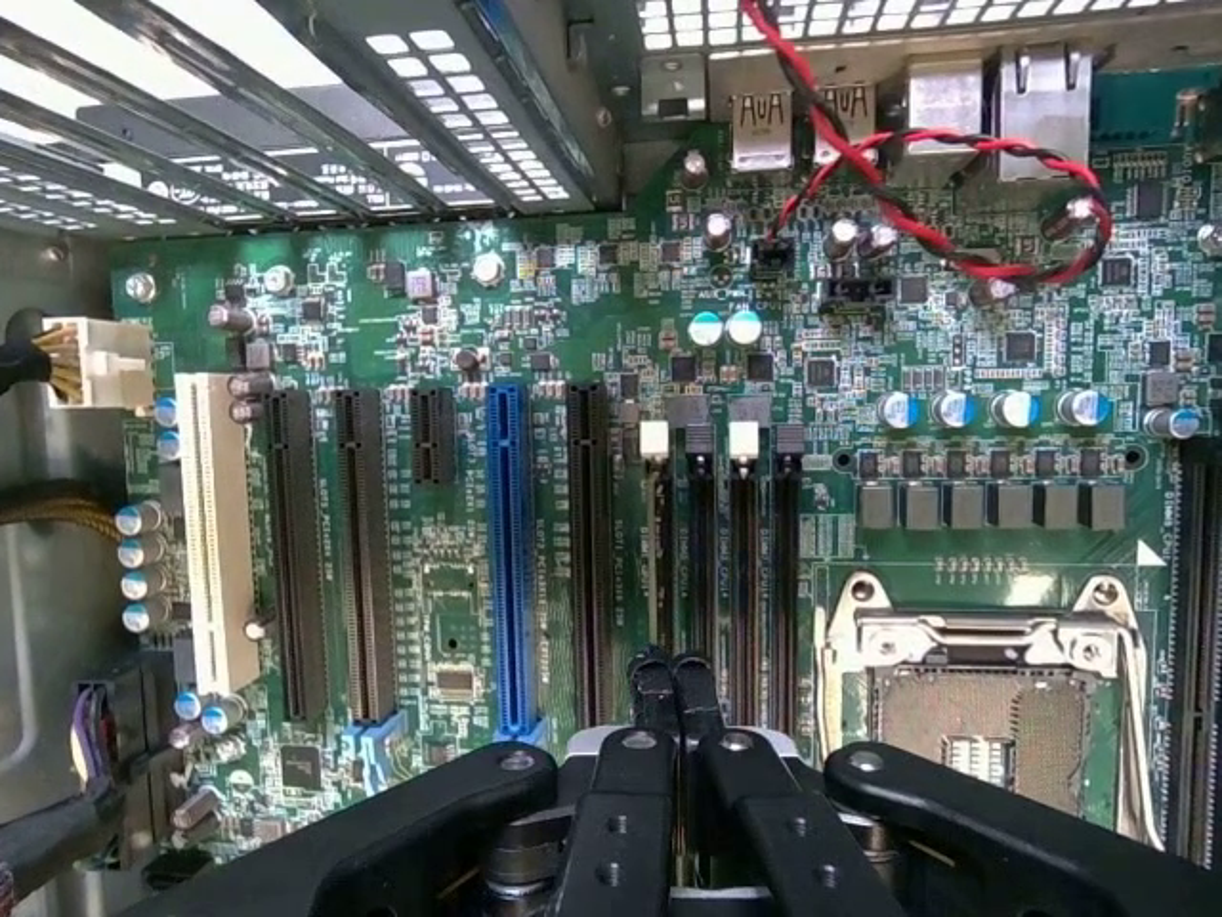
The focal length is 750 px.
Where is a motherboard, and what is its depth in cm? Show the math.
Location: (451, 463)
Edge pixels: (128, 476), (1182, 457)
Size in pixels = √((1182 − 128)² + (476 − 457)²) = 1054 px
Real size ≈ 27.3 cm
Depth = focal length × real size / size in pixels = 750 × 27.3 / 1054 = 19.4 cm
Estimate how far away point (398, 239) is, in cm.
19.6
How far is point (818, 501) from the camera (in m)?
0.186
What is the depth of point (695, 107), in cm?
15.5
